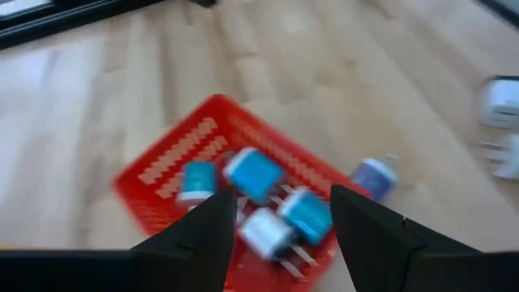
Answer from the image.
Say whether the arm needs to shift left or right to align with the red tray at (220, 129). left
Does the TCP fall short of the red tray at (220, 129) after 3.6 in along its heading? yes
